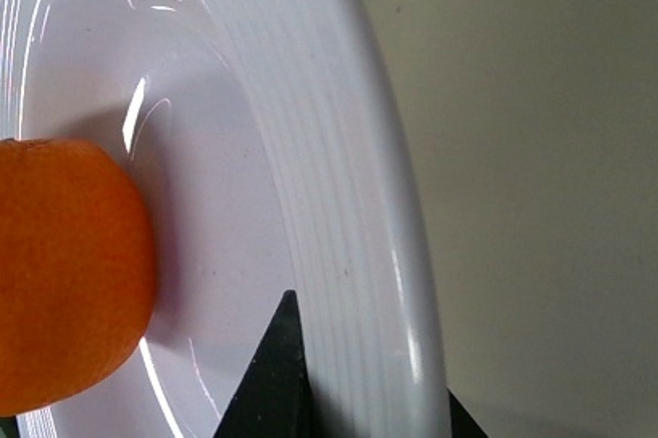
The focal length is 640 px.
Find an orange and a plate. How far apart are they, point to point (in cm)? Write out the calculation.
Orange: pixel (15, 256), depth ≈ 13.6 cm
Plate: pixel (179, 20), depth ≈ 13.9 cm
Gap across the image ≈ 6.2 cm
Depth gap = 13.9 - 13.6 = 0.3 cm
Straight-line distance = √(gap across the image² + depth gap²) = √(6.2² + 0.3²) = 6.2 cm
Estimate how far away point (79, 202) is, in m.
0.15
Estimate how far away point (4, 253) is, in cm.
13.5
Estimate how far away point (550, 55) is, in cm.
16.5
